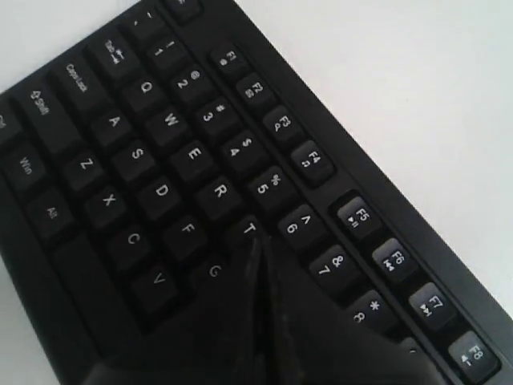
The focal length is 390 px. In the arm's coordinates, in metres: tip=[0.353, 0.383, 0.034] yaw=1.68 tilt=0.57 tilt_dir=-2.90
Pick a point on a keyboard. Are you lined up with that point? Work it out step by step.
Keyboard: pixel (170, 139)
Spot straight below the gripper: (264, 283)
Offset right in the image ≈ -0.039 m
Offset up in the image ≈ 0.056 m
Image right, in the arm's axes = (cos(yaw), sin(yaw)) = (cos(1.68), sin(1.68)) = (-0.109, 0.994)
Image up, in the arm's axes = (-sin(yaw), cos(yaw)) = (-0.994, -0.109)
Move = offset right · image right + offset up · image up = -0.039 · (-0.109, 0.994) + 0.056 · (-0.994, -0.109) = (-0.051, -0.045) m
Target = tip + move = (0.353, 0.383) + (-0.051, -0.045) = (0.302, 0.338) m
Length of the move = √((-0.051)² + (-0.045)²) = 0.068 m
Lined up (within 0.02 m)? 0.068 ≥ 0.02, so no
